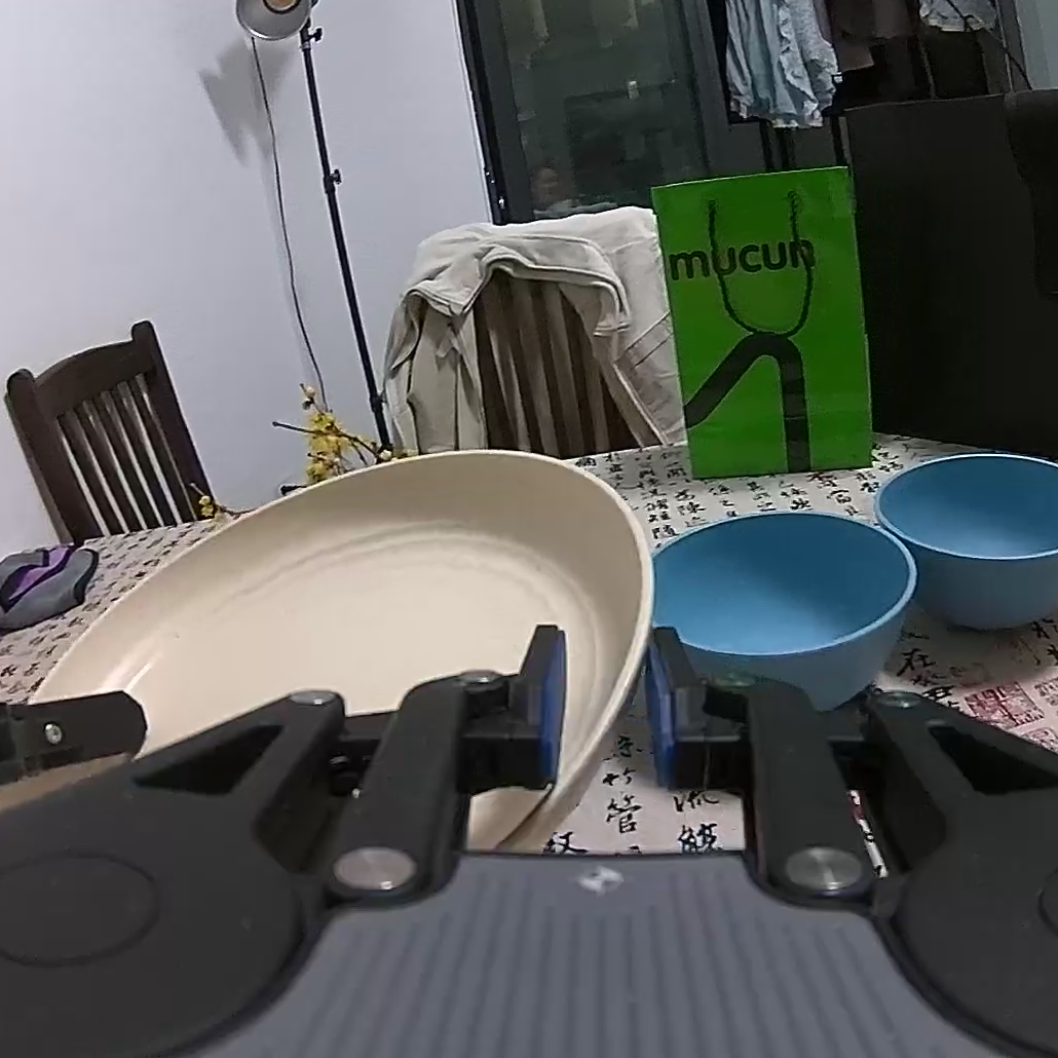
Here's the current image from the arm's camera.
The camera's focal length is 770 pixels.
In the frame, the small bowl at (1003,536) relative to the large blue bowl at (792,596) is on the right.
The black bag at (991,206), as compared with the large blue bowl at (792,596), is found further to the right in the image.
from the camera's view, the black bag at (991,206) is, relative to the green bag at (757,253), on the right.
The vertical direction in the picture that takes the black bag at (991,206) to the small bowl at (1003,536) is down.
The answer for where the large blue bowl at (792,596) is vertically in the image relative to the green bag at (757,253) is down.
